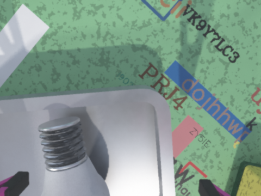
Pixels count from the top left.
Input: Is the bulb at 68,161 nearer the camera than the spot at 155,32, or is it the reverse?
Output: It's the bulb at 68,161.
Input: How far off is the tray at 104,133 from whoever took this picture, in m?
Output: Roughly 0.162 meters from the viewpoint.
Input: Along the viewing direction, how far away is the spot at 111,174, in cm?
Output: Estimated at 16.7 centimeters.
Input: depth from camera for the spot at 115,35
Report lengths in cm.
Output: I'd say 15.5 centimeters.
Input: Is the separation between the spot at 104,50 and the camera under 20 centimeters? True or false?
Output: true
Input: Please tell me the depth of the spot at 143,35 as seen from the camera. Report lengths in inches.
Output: The spot at 143,35 sits about 6.1 inches away.
